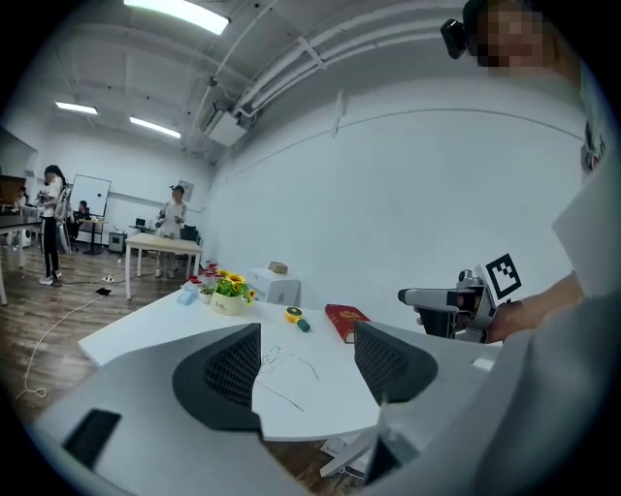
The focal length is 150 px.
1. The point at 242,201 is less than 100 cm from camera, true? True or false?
false
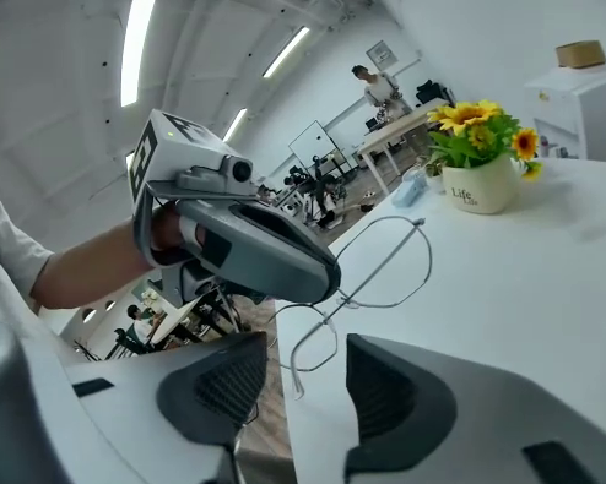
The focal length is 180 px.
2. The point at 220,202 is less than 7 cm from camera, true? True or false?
false
